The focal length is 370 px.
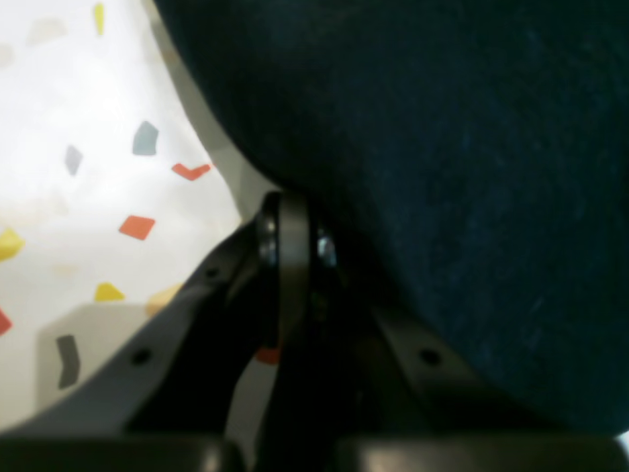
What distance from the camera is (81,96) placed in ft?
0.32

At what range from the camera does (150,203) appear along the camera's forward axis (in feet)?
0.34

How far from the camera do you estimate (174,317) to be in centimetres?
7.0

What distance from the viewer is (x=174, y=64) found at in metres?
0.10

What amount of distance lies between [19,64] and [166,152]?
0.144 ft

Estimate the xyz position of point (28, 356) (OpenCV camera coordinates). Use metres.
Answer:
(-0.078, 0.033, 0.093)

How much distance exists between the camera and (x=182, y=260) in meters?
0.10

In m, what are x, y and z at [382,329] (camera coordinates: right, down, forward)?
(0.013, 0.018, 0.070)

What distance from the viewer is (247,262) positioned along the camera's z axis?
90mm

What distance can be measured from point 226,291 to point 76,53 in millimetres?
80

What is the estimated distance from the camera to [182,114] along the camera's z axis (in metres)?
0.11

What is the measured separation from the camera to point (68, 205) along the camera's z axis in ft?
0.31

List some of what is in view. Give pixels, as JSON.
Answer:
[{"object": "cloth", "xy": [492, 160]}]

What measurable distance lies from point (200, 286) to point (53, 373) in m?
0.06

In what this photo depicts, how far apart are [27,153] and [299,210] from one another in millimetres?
74
